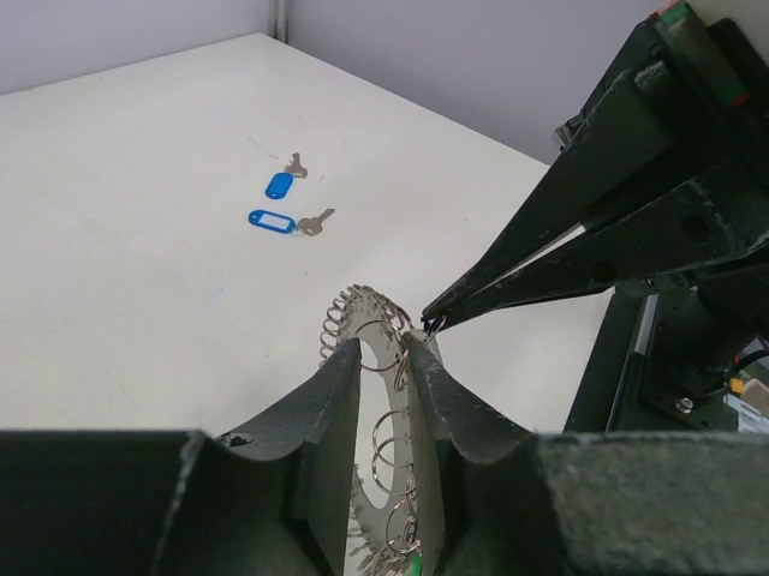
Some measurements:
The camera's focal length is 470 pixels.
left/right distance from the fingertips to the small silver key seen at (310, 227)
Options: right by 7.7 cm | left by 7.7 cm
left by 7.7 cm
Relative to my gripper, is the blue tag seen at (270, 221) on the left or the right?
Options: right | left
left
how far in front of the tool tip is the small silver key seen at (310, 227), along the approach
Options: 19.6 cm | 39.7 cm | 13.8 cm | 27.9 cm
27.9 cm
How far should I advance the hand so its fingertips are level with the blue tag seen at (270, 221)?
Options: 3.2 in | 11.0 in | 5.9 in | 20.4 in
11.0 in
